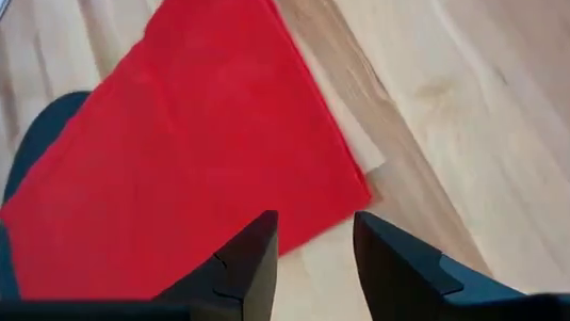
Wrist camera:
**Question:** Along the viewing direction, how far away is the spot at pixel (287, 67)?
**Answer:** 8.9 inches.

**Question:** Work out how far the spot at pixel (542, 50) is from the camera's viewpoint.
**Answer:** 5.9 inches.

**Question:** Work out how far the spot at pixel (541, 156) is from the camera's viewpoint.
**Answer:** 5.8 inches.

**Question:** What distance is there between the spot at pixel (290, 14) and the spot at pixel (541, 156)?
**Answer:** 6.5 inches.

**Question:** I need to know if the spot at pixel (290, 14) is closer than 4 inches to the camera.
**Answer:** No.

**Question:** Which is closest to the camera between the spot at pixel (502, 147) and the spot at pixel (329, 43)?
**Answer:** The spot at pixel (502, 147).

